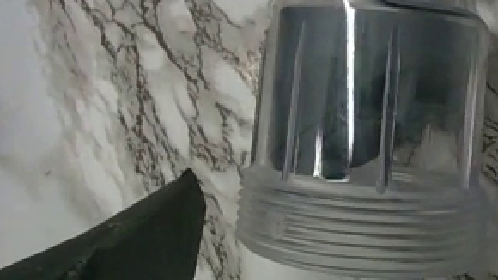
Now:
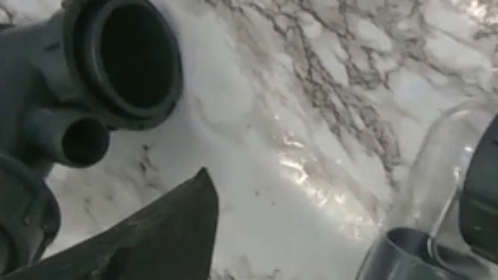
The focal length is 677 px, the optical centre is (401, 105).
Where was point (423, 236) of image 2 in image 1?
moved
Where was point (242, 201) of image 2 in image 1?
hidden
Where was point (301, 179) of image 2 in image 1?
hidden
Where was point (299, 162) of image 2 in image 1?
hidden
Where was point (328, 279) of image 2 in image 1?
out of view
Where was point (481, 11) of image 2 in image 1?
hidden
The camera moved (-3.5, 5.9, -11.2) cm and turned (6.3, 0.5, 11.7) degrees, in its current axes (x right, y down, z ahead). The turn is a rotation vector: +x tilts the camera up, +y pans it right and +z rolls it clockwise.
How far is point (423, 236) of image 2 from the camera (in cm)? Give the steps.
Match in image 1: it moved, so can't triangulate
Depth by eye ≈ 26.1 cm
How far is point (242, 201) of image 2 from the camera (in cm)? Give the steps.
Match in image 1: hidden, so can't triangulate
Depth by eye ≈ 32.9 cm
